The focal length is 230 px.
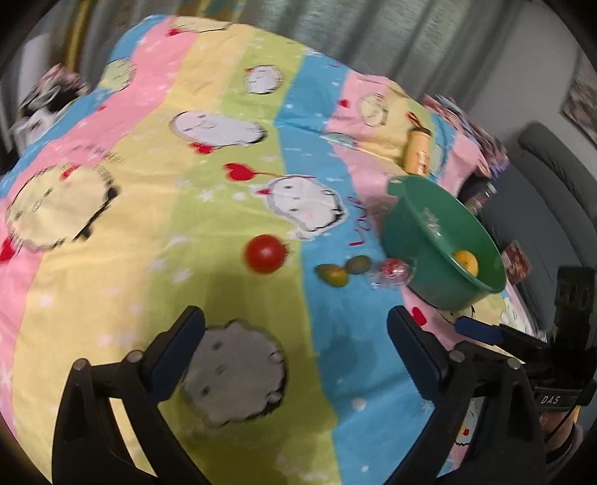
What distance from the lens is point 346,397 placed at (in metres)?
0.135

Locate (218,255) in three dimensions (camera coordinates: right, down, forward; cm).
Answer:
(-6.7, 1.0, 18.1)

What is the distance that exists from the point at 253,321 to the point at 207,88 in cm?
46.2

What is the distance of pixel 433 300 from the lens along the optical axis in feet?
0.747

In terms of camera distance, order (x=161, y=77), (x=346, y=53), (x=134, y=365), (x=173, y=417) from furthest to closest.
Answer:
(x=346, y=53), (x=161, y=77), (x=173, y=417), (x=134, y=365)

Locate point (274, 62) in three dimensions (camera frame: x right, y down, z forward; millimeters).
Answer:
(-55, -392, 378)

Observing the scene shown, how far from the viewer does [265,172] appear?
0.951 ft

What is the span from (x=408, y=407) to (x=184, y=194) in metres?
0.287

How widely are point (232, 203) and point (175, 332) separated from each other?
0.169m

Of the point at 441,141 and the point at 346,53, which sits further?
the point at 346,53

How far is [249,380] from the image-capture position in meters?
0.125

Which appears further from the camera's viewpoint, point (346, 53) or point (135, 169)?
point (346, 53)

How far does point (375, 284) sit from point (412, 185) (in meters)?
0.170

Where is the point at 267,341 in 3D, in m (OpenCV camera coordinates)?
(-0.023, 0.069, 0.150)

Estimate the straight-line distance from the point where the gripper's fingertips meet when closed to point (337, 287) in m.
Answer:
0.084

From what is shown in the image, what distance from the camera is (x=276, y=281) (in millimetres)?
188

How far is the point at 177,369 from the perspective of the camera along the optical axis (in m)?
0.071

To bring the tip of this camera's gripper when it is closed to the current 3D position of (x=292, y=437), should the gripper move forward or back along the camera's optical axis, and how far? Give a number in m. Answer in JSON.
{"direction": "back", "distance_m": 0.026}

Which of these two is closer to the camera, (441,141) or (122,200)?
(122,200)

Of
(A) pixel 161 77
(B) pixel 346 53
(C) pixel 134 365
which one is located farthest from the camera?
(B) pixel 346 53

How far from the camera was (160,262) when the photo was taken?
15.4 cm

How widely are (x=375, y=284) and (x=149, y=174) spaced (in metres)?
0.275

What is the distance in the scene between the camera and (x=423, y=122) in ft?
1.798

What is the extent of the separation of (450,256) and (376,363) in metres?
0.121

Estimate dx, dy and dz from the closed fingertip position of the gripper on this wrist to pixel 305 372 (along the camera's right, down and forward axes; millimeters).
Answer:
(5, 56, 13)

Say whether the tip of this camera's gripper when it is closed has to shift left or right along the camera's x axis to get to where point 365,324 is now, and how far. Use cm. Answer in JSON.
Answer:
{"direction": "right", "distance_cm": 5.9}

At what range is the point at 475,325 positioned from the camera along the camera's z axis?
0.166 m
